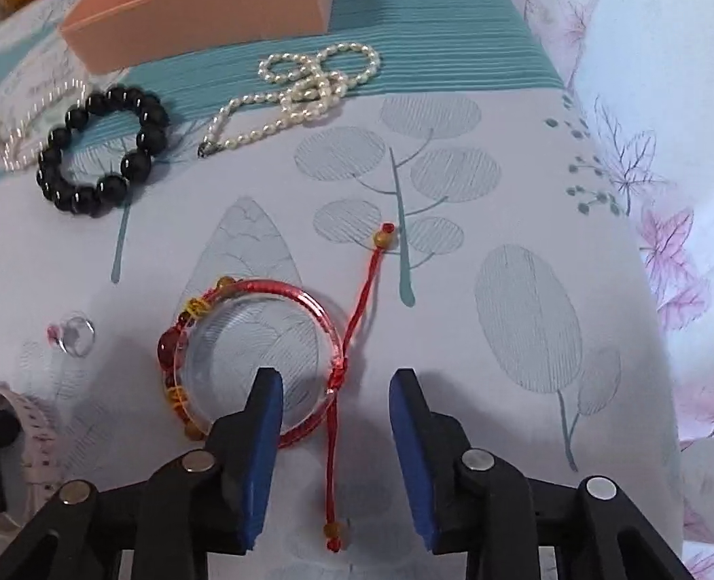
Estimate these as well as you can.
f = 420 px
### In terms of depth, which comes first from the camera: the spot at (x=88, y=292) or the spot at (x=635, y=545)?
spot at (x=635, y=545)

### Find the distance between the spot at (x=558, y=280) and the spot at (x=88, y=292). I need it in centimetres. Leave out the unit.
19.3

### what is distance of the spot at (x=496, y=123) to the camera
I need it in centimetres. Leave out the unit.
16.9

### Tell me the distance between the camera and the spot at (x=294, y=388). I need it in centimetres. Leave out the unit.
13.6

